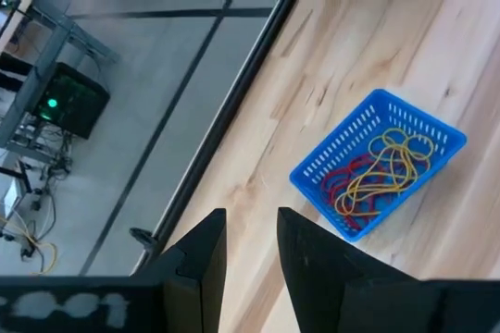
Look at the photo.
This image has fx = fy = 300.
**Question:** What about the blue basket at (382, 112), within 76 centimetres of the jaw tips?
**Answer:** Yes.

